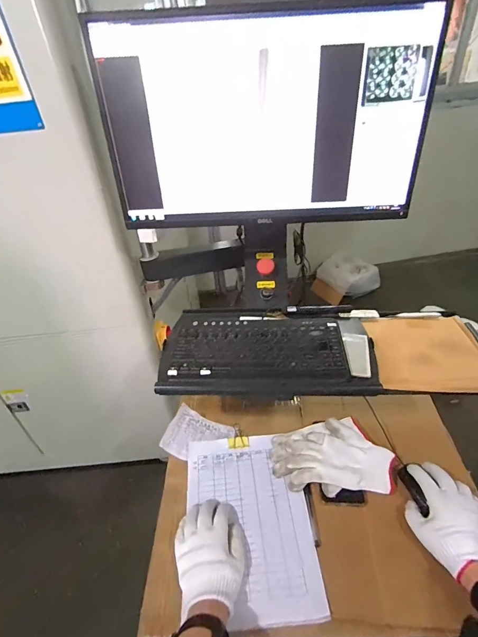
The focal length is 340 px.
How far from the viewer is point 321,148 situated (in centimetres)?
60.2

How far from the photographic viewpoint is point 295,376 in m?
0.565

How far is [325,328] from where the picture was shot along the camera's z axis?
2.129 feet

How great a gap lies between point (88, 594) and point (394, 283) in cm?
205.2

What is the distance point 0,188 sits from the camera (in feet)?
2.280

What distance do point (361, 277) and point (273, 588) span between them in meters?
1.738

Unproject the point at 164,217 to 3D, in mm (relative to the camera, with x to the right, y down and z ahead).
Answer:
(-146, -195, 671)

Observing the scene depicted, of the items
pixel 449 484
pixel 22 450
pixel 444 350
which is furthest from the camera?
pixel 22 450

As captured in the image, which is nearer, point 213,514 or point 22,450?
point 213,514

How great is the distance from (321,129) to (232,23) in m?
0.205

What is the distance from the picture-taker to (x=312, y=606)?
49.1 cm

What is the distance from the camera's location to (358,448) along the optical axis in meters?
0.649

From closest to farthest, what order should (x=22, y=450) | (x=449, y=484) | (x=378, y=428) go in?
(x=449, y=484) < (x=378, y=428) < (x=22, y=450)

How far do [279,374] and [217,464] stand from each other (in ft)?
0.794

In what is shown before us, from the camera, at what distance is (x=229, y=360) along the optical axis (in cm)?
60.3

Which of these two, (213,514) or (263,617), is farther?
(213,514)

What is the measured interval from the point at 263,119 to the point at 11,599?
154.7cm

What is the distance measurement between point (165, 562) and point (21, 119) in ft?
2.615

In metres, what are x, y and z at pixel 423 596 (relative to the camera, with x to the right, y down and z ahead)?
(0.276, 0.417, 0.511)

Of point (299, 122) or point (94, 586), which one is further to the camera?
point (94, 586)

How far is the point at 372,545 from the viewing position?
0.562 m

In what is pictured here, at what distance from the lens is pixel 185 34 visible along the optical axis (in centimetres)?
53.0

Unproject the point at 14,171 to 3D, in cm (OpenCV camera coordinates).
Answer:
(-43.8, -28.6, 67.7)
